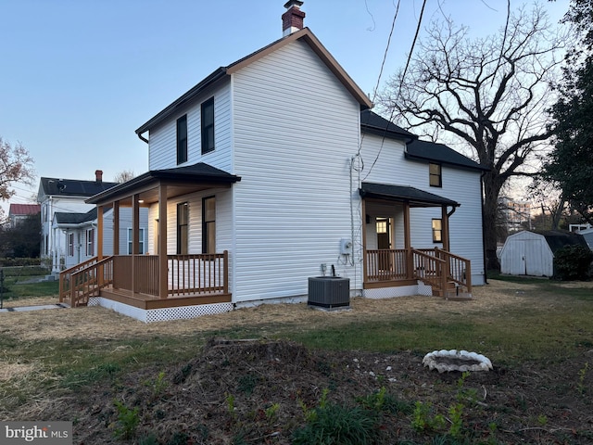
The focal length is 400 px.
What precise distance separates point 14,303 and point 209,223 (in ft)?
21.1

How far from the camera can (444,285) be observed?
12734 millimetres

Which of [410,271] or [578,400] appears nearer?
[578,400]

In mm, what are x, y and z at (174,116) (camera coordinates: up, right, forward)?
(3477, -3993, 13234)

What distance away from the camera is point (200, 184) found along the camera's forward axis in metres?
9.75

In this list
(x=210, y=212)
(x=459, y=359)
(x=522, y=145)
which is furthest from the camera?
(x=522, y=145)

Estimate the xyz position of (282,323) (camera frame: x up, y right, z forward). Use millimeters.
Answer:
(-2114, -302, 8492)

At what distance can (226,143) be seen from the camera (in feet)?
34.8

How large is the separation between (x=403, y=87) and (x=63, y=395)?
2690 cm

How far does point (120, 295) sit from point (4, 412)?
6867 millimetres

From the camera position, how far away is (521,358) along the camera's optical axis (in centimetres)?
544

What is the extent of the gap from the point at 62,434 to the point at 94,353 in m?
3.03

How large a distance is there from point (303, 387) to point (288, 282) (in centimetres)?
743

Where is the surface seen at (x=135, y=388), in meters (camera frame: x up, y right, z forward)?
(-1.67, -1.61, 4.05)

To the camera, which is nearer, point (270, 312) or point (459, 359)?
point (459, 359)

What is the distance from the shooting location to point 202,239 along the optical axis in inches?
460

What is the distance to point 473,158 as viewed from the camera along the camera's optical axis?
97.9 feet

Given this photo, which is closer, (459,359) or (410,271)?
(459,359)

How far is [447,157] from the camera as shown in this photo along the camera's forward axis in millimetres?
18094

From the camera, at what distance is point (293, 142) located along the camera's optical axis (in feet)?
37.8

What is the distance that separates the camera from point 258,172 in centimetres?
1078

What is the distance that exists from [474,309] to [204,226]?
7676 mm

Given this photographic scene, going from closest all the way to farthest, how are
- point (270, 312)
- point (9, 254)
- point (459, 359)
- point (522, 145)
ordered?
1. point (459, 359)
2. point (270, 312)
3. point (522, 145)
4. point (9, 254)
